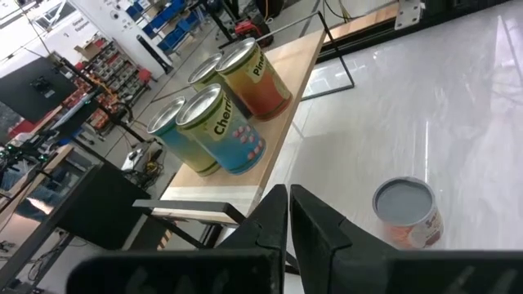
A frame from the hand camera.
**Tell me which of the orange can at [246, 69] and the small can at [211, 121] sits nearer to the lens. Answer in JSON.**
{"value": "small can"}

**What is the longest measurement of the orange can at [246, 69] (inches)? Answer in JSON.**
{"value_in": 4}

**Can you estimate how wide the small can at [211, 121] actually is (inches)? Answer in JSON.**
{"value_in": 2}

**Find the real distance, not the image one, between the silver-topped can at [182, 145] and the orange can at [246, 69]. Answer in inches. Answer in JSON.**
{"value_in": 5}

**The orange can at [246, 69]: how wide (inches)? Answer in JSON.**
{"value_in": 2}

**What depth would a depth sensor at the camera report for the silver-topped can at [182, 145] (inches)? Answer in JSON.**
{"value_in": 14}

